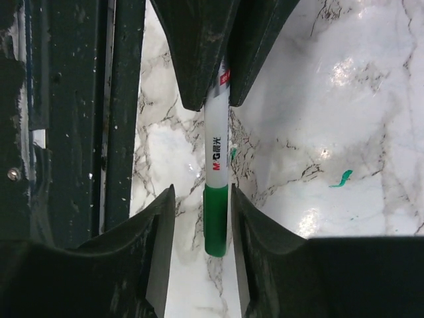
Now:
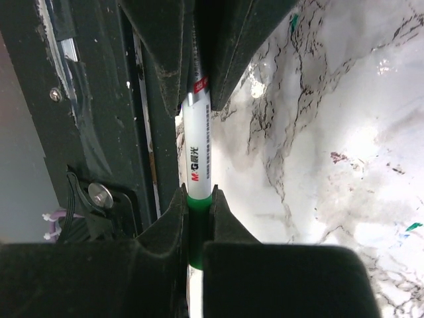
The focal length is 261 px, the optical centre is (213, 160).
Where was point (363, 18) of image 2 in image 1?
[281, 159]
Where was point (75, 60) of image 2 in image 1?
[43, 147]
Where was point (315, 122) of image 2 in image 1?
hidden
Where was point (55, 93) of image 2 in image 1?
[14, 173]
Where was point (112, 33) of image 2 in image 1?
[83, 132]
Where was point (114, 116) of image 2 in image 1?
[70, 201]
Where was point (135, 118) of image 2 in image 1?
[91, 205]
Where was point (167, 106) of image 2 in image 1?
moved
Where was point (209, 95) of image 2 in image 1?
moved
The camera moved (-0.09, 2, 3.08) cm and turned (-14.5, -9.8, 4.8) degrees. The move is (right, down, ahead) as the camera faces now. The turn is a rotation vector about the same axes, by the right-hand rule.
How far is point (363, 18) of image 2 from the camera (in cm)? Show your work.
In image 1: (281, 159)
Lens distortion: small
With the camera's turn undone = (281, 159) rotated by (14.5, 9.8, -4.8) degrees = (332, 81)
Parallax in y = 81 − 18 = 63 px
Pixels from centre = 81 − 160 = -79 px
Depth = (focal length × move down − pixels from centre × move ahead) ÷ parallax = (261 × 2 − (-79) × 3.08) ÷ 63 = (522 − (-243.32)) ÷ 63 = 765.32 ÷ 63 = 12.1 cm
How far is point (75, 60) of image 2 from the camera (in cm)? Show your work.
In image 1: (43, 147)
Lens distortion: small
With the camera's turn undone = (43, 147) rotated by (14.5, 9.8, -4.8) degrees = (93, 95)
Parallax in y = 95 − 60 = 35 px
Pixels from centre = 95 − 160 = -65 px
Depth = (focal length × move down − pixels from centre × move ahead) ÷ parallax = (261 × 2 − (-65) × 3.08) ÷ 35 = (522 − (-200.2)) ÷ 35 = 722.2 ÷ 35 = 20.6 cm
